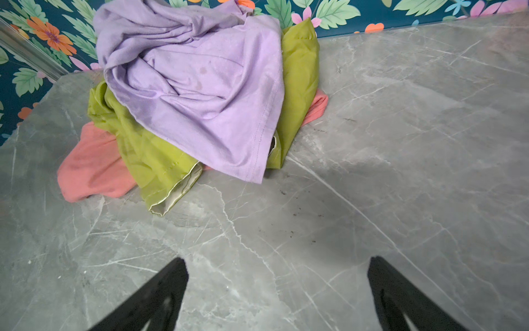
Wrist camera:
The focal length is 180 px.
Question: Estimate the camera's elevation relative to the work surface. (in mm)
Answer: ~218 mm

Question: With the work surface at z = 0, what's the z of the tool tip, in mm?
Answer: ~114 mm

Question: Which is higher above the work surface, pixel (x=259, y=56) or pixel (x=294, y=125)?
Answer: Pixel (x=259, y=56)

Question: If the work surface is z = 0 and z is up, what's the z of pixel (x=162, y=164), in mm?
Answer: ~57 mm

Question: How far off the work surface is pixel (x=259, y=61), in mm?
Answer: ~78 mm

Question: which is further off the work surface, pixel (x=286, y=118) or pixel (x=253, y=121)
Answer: Pixel (x=253, y=121)

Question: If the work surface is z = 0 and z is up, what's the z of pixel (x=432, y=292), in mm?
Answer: ~0 mm

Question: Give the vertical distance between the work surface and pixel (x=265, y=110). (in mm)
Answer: ~65 mm

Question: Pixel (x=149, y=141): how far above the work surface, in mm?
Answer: ~66 mm

